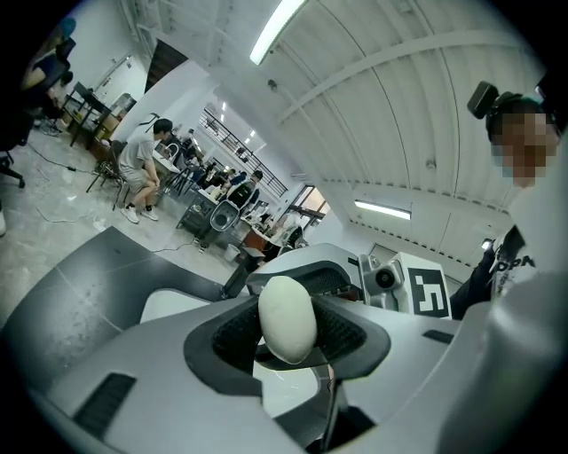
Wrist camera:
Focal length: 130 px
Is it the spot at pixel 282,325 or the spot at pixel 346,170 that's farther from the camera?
the spot at pixel 346,170
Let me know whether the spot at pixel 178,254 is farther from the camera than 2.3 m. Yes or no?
no
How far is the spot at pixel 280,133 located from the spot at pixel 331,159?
1.21 m
